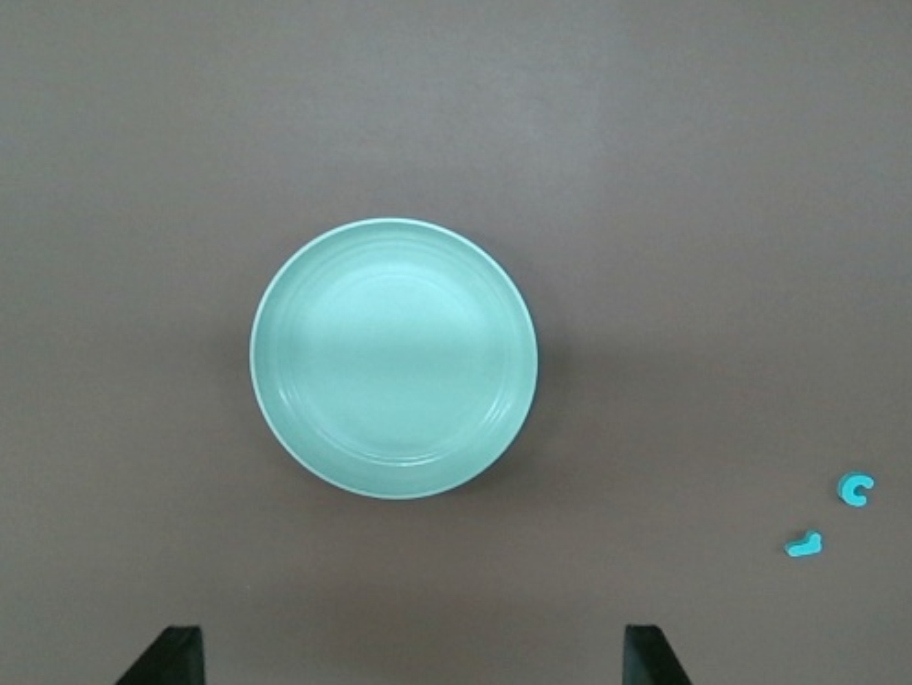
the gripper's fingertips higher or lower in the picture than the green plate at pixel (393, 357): Lower.
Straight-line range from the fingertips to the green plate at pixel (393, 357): 14 inches.
